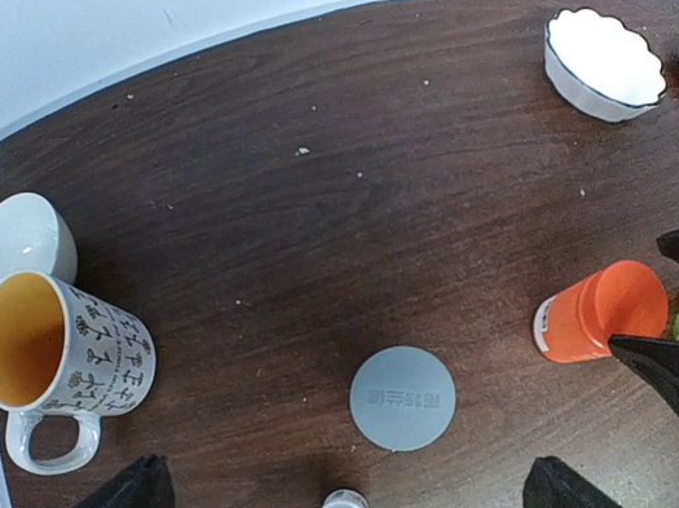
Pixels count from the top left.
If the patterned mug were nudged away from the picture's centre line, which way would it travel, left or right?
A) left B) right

A

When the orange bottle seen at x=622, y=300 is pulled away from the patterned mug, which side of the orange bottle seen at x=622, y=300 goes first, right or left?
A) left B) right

B

